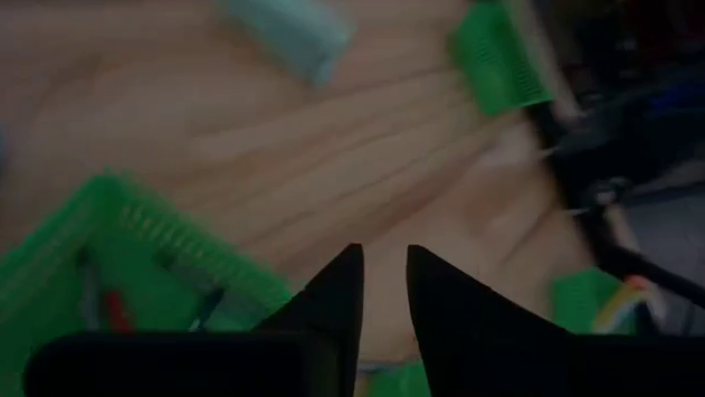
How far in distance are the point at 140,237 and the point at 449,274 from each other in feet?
0.722

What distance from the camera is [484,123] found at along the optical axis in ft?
1.651

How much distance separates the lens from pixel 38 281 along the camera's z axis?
0.196m

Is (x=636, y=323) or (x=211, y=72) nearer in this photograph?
(x=211, y=72)

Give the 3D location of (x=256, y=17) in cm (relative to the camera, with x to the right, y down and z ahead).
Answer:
(-8.4, -15.8, 31.7)

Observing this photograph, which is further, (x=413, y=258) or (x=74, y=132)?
(x=74, y=132)

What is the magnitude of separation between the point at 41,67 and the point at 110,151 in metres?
0.065

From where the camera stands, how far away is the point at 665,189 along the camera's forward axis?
6.297 ft

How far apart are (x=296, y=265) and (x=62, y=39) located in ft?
0.738

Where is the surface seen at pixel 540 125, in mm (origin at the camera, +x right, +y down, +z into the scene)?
(312, -120, 594)

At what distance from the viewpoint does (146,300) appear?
23.0 centimetres

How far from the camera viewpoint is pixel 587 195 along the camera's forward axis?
1.883 feet

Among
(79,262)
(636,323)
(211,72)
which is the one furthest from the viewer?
(636,323)

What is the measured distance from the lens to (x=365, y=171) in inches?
14.24

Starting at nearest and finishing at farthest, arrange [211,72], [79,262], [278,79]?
[79,262]
[211,72]
[278,79]

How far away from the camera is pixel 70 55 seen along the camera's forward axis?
0.242 meters

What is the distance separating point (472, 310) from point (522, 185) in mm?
509

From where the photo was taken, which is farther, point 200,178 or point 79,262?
point 200,178

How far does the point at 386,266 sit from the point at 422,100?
214 mm

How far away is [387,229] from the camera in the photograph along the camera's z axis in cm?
35.8

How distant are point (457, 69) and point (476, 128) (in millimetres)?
86

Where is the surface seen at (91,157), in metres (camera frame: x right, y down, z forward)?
(-0.170, -0.027, 0.234)

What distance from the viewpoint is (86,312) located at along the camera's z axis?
20.8 centimetres
